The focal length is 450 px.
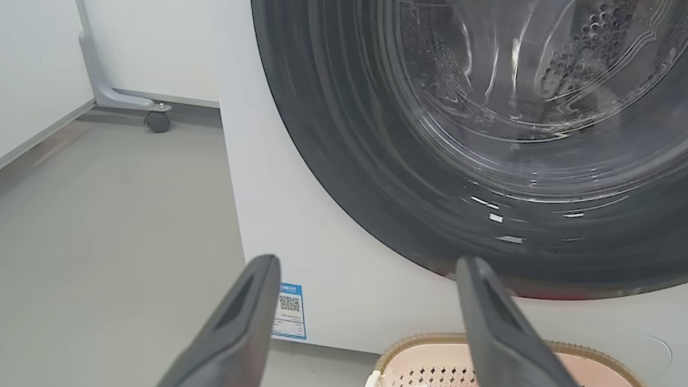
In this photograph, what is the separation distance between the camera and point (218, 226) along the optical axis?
78.1 cm

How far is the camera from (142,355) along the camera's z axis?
22.93 inches

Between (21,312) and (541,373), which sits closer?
(541,373)

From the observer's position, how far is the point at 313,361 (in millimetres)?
575

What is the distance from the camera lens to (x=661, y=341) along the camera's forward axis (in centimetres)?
44.9

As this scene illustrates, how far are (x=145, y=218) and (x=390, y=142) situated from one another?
1.906 feet

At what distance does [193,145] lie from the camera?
3.227 feet

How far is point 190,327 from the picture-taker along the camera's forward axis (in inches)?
24.24

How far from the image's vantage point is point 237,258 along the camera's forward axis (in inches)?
28.43

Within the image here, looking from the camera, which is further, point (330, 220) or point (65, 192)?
point (65, 192)

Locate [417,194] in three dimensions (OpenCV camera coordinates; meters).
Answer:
(0.064, 0.002, 0.383)

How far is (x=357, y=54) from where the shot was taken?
0.353m

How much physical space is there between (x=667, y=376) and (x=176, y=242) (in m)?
0.713

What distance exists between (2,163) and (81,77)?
25.4 centimetres

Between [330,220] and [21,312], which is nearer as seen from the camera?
[330,220]

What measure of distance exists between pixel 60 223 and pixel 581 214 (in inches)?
31.67

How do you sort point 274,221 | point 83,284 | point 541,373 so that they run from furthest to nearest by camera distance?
point 83,284
point 274,221
point 541,373

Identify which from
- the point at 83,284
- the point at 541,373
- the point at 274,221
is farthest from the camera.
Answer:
the point at 83,284

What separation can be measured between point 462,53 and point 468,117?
57 mm

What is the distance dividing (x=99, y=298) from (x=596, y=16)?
69.7 centimetres

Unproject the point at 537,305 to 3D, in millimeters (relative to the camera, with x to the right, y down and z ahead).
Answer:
(204, 119, 456)

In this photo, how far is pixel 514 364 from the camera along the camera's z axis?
0.066 metres

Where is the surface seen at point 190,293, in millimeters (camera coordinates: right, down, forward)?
(-222, 148, 667)
